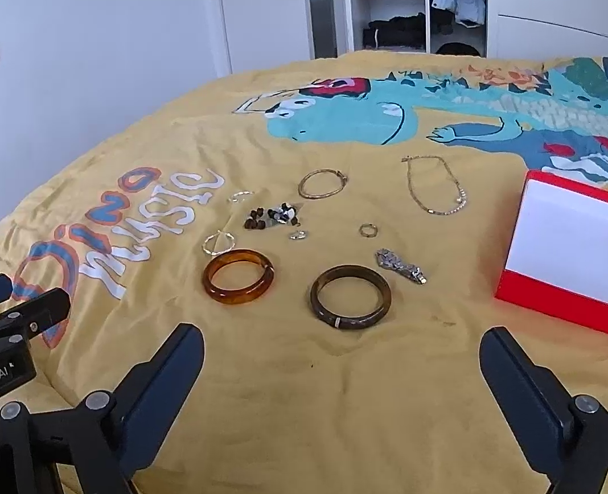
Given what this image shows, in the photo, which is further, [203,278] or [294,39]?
[294,39]

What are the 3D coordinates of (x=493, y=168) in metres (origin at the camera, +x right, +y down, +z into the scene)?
(0.277, -0.114, 0.454)

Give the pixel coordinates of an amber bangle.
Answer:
[239, 277]

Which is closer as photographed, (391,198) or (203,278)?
(203,278)

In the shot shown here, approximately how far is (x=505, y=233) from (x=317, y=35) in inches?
74.07

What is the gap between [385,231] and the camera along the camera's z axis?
0.394 m

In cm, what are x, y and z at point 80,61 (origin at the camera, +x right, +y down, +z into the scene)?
(-114.5, -88.8, 130.6)

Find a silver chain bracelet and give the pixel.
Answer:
(400,267)

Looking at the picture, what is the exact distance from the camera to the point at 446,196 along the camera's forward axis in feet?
1.402

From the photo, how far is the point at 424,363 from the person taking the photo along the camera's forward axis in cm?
25.4

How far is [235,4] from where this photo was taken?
1926mm

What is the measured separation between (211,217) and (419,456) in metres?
0.379

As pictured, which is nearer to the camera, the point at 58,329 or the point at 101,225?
the point at 58,329

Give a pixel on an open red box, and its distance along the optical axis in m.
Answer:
[590,256], 0.297 m

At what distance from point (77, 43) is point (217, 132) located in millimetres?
1326

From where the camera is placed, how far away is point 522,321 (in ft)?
0.863

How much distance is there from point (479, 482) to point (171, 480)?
21.2 cm

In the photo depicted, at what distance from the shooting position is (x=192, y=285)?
1.177ft

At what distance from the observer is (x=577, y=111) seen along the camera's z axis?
2.023 ft

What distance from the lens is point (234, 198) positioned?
49.7 centimetres

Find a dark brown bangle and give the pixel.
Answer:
(350,297)
